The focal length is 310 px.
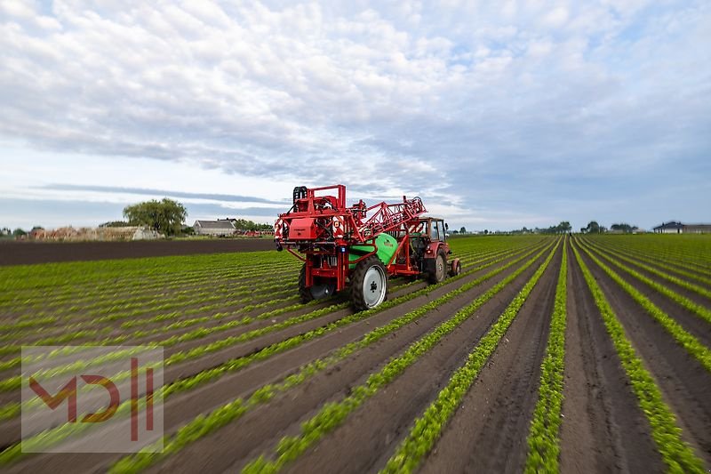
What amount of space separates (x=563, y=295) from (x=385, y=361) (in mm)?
7772

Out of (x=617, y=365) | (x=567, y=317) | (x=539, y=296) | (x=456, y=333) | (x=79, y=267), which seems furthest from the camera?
(x=79, y=267)

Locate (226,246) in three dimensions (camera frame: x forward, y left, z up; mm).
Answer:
(34188, 14304, -1081)

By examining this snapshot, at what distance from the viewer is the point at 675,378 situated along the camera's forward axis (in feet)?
14.6

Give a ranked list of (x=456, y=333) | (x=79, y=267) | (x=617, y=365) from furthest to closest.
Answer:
(x=79, y=267) → (x=456, y=333) → (x=617, y=365)

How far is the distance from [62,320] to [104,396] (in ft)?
15.0

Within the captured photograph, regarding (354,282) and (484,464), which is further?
(354,282)

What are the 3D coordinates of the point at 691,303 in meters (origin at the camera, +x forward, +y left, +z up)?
(8.24, -8.95, -1.78)

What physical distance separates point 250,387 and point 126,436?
1303 millimetres

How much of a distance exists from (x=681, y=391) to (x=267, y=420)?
17.4 feet

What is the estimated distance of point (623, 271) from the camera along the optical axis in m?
15.6

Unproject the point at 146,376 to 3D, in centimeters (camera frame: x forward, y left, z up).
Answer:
(432, 293, -195)

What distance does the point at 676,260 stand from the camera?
2064 cm

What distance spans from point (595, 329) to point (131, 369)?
28.5 ft

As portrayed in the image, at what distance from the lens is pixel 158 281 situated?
11.9 meters

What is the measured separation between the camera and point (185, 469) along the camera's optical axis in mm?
2627

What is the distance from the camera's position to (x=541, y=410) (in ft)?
11.8

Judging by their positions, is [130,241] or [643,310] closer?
[643,310]

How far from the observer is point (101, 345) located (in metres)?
5.48

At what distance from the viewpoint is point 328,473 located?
2617 millimetres

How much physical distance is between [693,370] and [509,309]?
3.45m

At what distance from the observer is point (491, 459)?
2830mm
